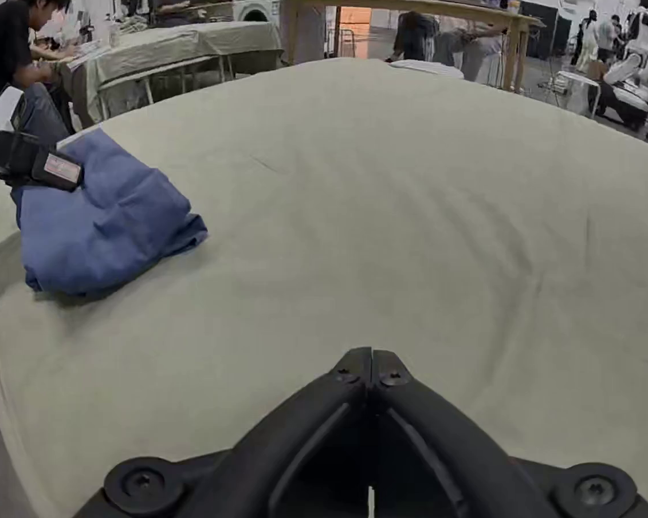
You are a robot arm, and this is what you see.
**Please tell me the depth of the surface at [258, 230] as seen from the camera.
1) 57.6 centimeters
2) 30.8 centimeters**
2

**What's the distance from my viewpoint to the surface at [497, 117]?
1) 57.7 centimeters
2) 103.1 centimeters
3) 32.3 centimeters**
1

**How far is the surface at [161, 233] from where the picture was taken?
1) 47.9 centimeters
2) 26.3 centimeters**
2

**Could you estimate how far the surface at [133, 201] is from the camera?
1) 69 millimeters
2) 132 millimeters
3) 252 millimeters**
3

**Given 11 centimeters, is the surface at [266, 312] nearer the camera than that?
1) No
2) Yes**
1

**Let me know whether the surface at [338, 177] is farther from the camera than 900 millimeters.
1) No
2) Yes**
1

